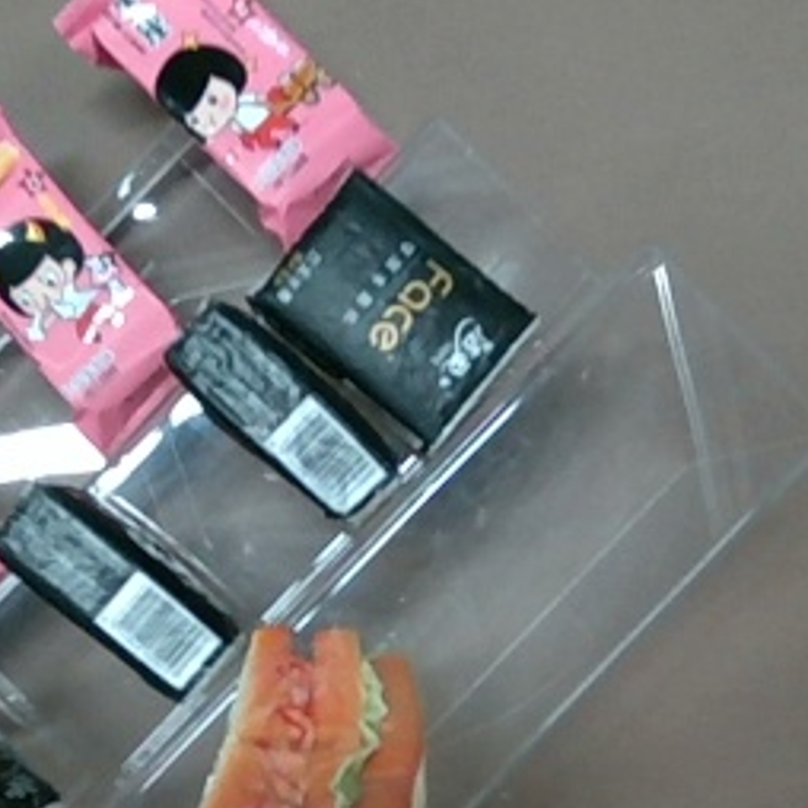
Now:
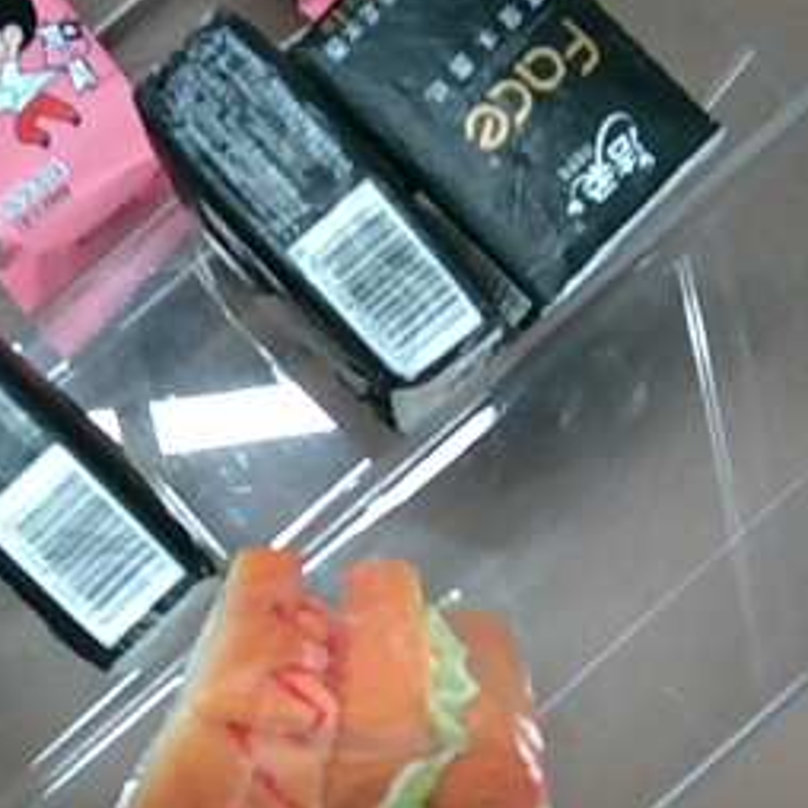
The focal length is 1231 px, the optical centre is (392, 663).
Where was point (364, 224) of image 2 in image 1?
[309, 422]
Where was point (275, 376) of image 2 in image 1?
hidden
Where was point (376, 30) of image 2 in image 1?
[309, 281]
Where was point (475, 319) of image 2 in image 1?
[381, 474]
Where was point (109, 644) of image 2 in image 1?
[180, 687]
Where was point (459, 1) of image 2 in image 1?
[360, 257]
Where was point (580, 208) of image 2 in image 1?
[447, 382]
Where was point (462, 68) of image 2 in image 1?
[365, 300]
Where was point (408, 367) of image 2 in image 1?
[343, 507]
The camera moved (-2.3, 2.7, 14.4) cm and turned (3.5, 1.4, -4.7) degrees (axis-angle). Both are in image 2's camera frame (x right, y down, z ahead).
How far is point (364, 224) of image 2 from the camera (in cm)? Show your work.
In image 1: (309, 422)
Lens distortion: small
With the camera's turn undone = (309, 422) rotated by (-3.5, -1.4, 4.7) degrees = (297, 492)
Shift in y = 492 - 224 = 268 px
Pixels from centre = 492 - 663 = -171 px
Depth = (focal length × move down - pixels from centre × move ahead) / shift = (1231 × 2.7 - (-171) × 14.4) / 268 = (3323.7 - (-2462.4)) / 268 = 5786.1 / 268 = 21.6 cm
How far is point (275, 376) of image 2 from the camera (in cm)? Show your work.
In image 1: hidden, so can't triangulate
Depth by eye ≈ 34.1 cm
